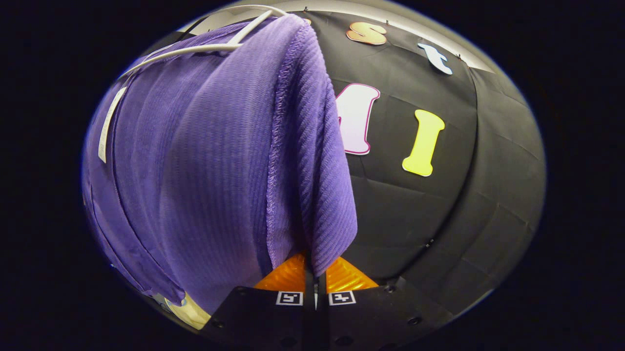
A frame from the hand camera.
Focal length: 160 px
Q: I want to know how far the spot at (x=393, y=221) is from the camera.
A: From the lens, the spot at (x=393, y=221) is about 57.5 cm away.
Q: Answer this for the image: the spot at (x=443, y=204) closer to the camera than the spot at (x=416, y=249)?
A: yes
Q: How far away does the spot at (x=416, y=272) sit from the point where this was shot?
A: In camera coordinates, the spot at (x=416, y=272) has a depth of 68.0 cm.
Q: What's the camera's distance to the spot at (x=359, y=248)?
A: From where the picture was taken, the spot at (x=359, y=248) is about 63.9 cm away.
